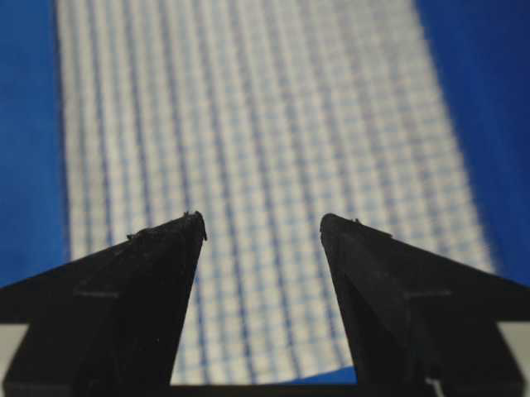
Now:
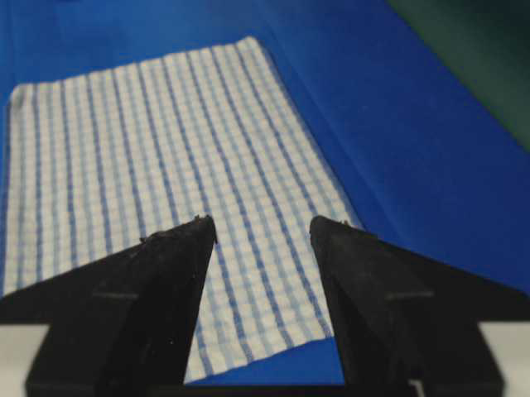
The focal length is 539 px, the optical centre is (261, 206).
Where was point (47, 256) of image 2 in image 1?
[117, 205]
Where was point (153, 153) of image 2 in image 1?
[235, 70]
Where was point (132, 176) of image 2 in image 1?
[211, 102]
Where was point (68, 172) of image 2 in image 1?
[133, 86]
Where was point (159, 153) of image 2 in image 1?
[242, 71]
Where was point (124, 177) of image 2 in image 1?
[201, 102]
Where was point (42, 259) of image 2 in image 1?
[111, 208]
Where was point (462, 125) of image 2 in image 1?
out of view
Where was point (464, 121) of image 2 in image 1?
out of view
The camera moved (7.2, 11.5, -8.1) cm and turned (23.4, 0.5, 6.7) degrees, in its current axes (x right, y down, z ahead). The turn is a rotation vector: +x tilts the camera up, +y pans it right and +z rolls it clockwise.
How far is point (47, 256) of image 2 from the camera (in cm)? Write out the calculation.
In image 1: (117, 205)
Lens distortion: small
Corrected for the turn = (117, 205) rotated by (-23.4, -0.5, -6.7) degrees = (113, 458)
Shift in y = 458 − 256 = 202 px
Pixels from centre = 458 − 206 = 252 px
Depth = (focal length × move down − pixels from centre × move ahead) ÷ shift = (539 × 11.5 − 252 × (-8.1)) ÷ 202 = (6198.5 − (-2041.2)) ÷ 202 = 8239.7 ÷ 202 = 40.8 cm
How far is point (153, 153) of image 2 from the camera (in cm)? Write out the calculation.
In image 1: (235, 70)
Lens distortion: small
Corrected for the turn = (235, 70) rotated by (-23.4, -0.5, -6.7) degrees = (228, 297)
Shift in y = 297 − 153 = 144 px
Pixels from centre = 297 − 206 = 91 px
Depth = (focal length × move down − pixels from centre × move ahead) ÷ shift = (539 × 11.5 − 91 × (-8.1)) ÷ 144 = (6198.5 − (-737.1)) ÷ 144 = 6935.6 ÷ 144 = 48.2 cm
